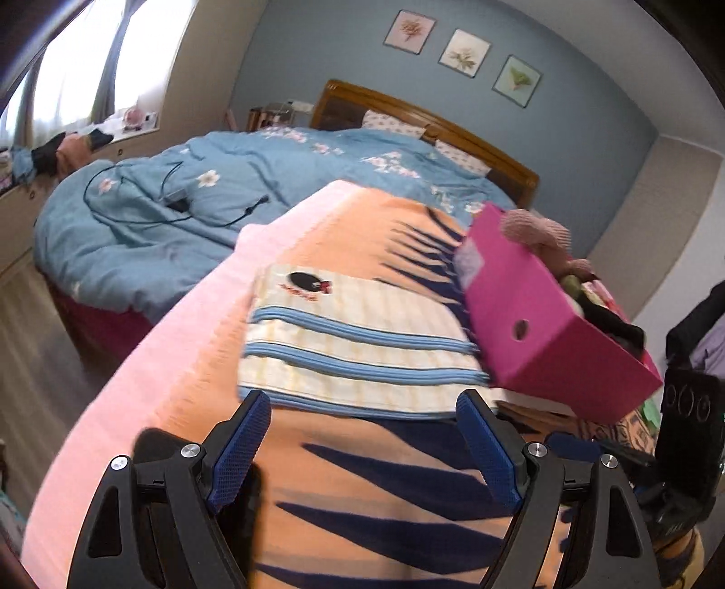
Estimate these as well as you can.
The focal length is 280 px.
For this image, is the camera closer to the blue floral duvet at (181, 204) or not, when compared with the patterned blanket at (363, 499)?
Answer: No.
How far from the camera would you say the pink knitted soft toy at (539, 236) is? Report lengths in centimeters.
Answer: 21.5 cm.
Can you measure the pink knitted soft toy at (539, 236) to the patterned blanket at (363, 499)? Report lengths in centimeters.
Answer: 25.5 cm.
